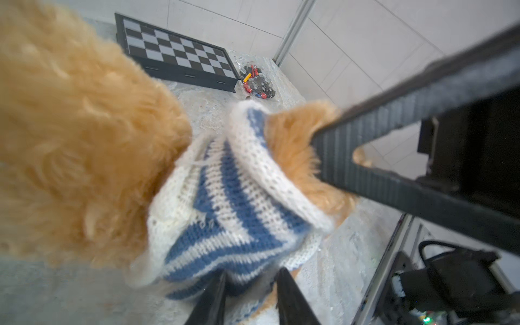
<question>how far is the hand from the sweater near x=225, y=202 at the finger tips</question>
<answer>About 0.053 meters straight-line.</answer>
